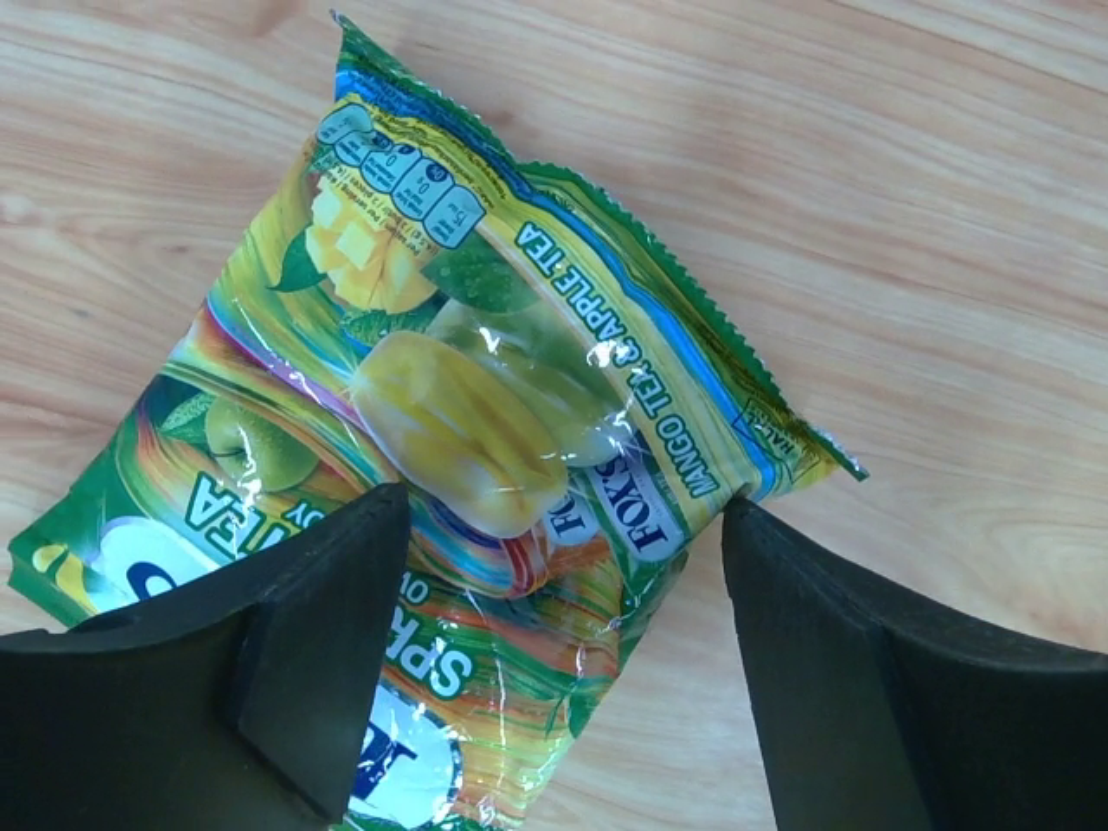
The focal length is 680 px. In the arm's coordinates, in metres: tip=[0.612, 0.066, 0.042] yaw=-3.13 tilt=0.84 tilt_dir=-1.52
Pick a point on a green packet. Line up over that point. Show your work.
Green packet: pixel (440, 315)
Where the gripper would land: (561, 505)
Offset right in the image: about -0.023 m
Offset up in the image: about 0.038 m
Image right, in the arm's axes = (cos(yaw), sin(yaw)) = (cos(-3.13), sin(-3.13)) = (-1.000, -0.012)
Image up, in the arm's axes = (-sin(yaw), cos(yaw)) = (0.012, -1.000)
Move = offset right * image right + offset up * image up = -0.023 * (-1.000, -0.012) + 0.038 * (0.012, -1.000) = (0.023, -0.038) m
New position = tip + move = (0.612, 0.066) + (0.023, -0.038) = (0.635, 0.028) m
Length of the move = sqrt(0.023^2 + (-0.038)^2) = 0.044 m
Lined up before moving (within 0.02 m)? 0.044 >= 0.02, so no
